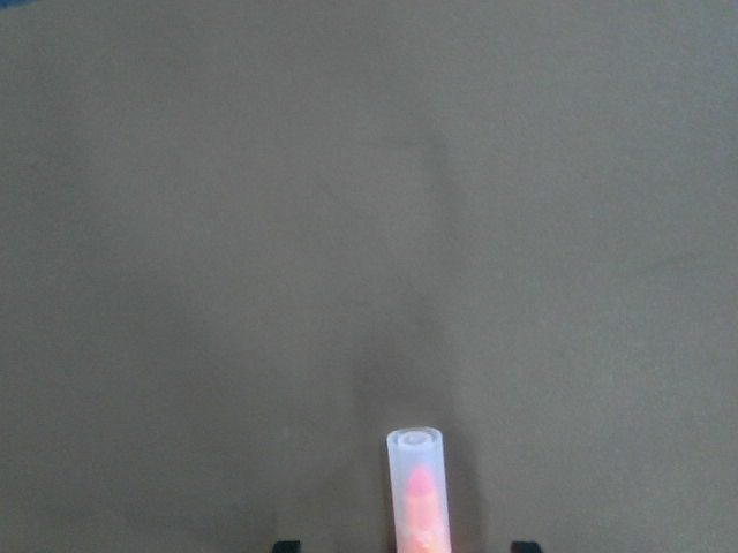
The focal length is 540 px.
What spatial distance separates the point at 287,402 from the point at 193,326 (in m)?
0.035

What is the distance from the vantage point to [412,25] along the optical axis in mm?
147

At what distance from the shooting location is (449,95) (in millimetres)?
149

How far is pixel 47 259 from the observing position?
0.151 metres

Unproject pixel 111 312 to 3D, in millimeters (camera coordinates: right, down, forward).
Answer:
(-73, 9, 153)

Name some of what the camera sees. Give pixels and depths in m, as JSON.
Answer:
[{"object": "orange pen", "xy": [414, 497], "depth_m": 0.154}]

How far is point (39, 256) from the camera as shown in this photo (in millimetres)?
151

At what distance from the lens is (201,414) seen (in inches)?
6.14

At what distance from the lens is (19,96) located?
0.146m

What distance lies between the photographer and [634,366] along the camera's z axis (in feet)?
0.519

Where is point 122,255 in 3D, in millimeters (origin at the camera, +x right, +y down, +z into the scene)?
(-70, -7, 151)

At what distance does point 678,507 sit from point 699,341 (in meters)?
0.052

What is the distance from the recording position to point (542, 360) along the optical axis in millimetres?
157

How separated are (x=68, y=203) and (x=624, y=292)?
0.160 m

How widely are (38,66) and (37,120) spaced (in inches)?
0.57
